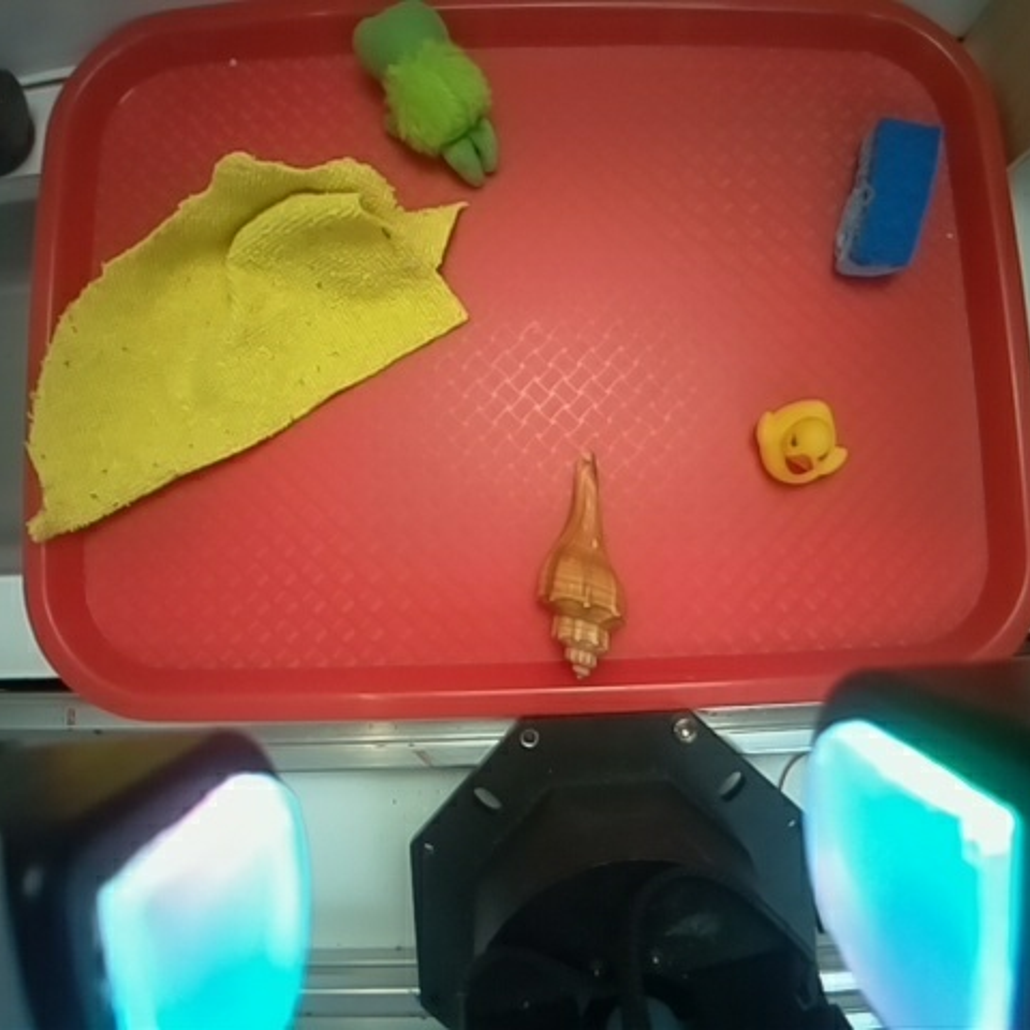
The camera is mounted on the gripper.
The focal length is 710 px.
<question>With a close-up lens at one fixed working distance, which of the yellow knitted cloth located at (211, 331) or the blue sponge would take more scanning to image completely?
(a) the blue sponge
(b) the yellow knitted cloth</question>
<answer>(b) the yellow knitted cloth</answer>
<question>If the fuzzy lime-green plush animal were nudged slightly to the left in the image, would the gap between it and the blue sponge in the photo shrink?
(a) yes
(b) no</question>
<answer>(b) no</answer>
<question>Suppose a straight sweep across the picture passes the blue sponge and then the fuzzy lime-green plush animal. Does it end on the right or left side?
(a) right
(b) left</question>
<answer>(b) left</answer>
